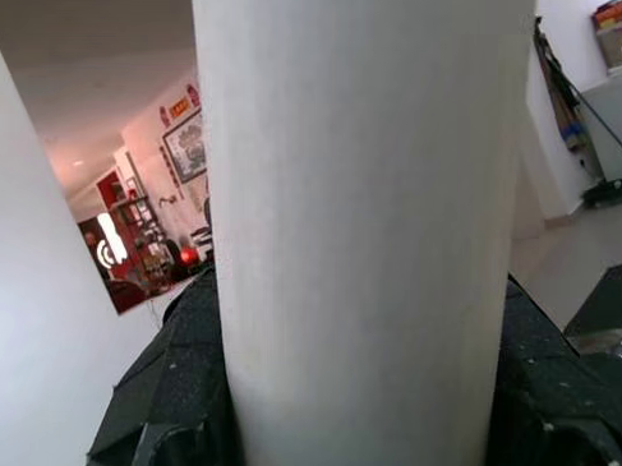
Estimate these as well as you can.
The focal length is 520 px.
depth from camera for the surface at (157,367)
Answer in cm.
Close to 6.5 cm.

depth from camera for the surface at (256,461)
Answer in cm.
Close to 6.4 cm.

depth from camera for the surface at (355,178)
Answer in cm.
Close to 5.2 cm.

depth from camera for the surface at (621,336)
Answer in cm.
Close to 63.3 cm.

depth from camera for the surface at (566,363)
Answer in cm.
Close to 6.5 cm.

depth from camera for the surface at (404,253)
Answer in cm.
Close to 5.3 cm.

